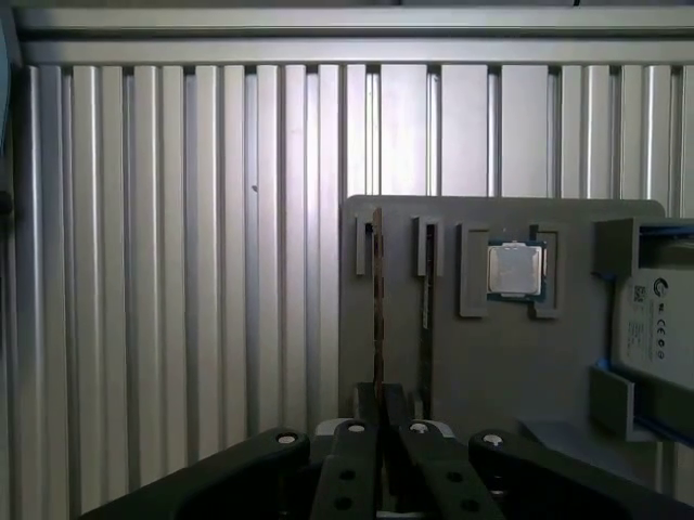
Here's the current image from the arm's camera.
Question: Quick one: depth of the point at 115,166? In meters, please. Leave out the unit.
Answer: 0.277

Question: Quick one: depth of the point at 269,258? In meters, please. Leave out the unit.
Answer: 0.278

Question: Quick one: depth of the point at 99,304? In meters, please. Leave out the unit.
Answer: 0.280

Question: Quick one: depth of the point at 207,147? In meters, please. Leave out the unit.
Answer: 0.277

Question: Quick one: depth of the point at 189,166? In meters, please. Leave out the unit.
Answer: 0.278

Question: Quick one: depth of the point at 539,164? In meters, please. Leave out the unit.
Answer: 0.275

